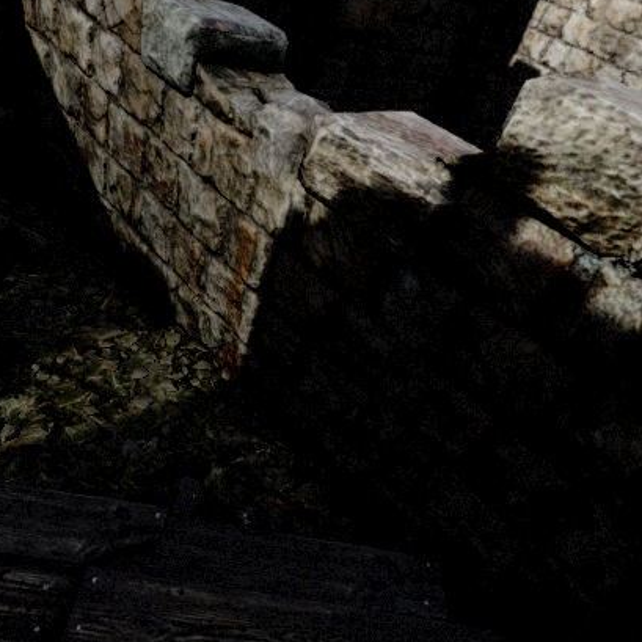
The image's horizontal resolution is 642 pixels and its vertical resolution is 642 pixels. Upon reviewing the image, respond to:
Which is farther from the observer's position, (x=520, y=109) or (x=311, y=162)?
(x=311, y=162)

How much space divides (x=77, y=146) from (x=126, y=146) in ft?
3.31

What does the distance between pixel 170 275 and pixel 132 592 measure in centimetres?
266

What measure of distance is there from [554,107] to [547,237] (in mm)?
507

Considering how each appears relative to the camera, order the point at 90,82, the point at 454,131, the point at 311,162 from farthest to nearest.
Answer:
the point at 454,131 → the point at 90,82 → the point at 311,162

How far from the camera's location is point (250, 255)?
356 centimetres

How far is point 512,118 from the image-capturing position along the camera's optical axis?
2.12 meters

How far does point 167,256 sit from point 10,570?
2.64 m

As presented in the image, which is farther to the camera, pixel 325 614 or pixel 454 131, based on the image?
pixel 454 131

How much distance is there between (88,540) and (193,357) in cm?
190

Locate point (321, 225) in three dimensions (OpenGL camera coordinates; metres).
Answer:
(0.00, 0.57, -3.02)

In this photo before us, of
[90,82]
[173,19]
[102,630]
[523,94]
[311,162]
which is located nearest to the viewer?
[523,94]

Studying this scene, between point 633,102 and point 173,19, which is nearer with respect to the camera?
point 633,102

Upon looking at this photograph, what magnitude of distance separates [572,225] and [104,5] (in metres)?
3.96

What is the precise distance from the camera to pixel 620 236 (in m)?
1.94

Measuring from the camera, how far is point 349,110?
32.1ft

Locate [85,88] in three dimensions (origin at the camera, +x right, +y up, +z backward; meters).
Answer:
(-2.12, 2.09, -4.59)

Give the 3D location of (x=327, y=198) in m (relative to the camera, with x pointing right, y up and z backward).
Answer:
(0.03, 0.69, -2.87)

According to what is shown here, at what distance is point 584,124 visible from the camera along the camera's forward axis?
6.34 ft

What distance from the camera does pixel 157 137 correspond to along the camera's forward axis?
397 centimetres

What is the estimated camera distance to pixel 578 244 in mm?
2076

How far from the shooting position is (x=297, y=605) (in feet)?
8.50

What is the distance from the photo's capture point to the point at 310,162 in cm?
289
